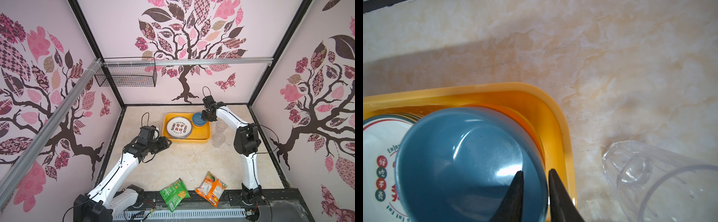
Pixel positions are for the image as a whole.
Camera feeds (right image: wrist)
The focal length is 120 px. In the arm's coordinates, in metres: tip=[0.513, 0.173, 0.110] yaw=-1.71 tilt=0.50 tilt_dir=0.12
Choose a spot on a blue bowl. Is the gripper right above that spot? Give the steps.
Blue bowl: pixel (458, 163)
Spot straight below the gripper: (543, 142)
Gap right in the picture ≈ -0.079 m
Gap up in the picture ≈ -0.002 m
Picture right, in the arm's axes = (cos(yaw), sin(yaw)) = (cos(-1.71), sin(-1.71)) = (-0.139, -0.990)
Picture up, in the arm's axes = (-sin(yaw), cos(yaw)) = (0.990, -0.139)
Move = gap right × picture right + gap up × picture up = -0.079 × (-0.139, -0.990) + (-0.002) × (0.990, -0.139) = (0.009, 0.078) m
New position = tip + move = (0.513, 0.173) + (0.009, 0.078) = (0.522, 0.251) m
Length of the move = √(0.009² + 0.078²) = 0.079 m
Lined up (within 0.02 m)? 0.079 ≥ 0.02, so no
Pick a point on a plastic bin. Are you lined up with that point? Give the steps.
Plastic bin: pixel (555, 107)
Spot straight below the gripper: (543, 142)
Gap right in the picture ≈ 0.016 m
Gap up in the picture ≈ 0.050 m
Picture right, in the arm's axes = (cos(yaw), sin(yaw)) = (cos(-1.71), sin(-1.71)) = (-0.139, -0.990)
Picture up, in the arm's axes = (-sin(yaw), cos(yaw)) = (0.990, -0.139)
Move = gap right × picture right + gap up × picture up = 0.016 × (-0.139, -0.990) + 0.050 × (0.990, -0.139) = (0.047, -0.023) m
New position = tip + move = (0.513, 0.173) + (0.047, -0.023) = (0.560, 0.150) m
Length of the move = √(0.047² + (-0.023)²) = 0.052 m
Lined up (within 0.02 m)? 0.052 ≥ 0.02, so no
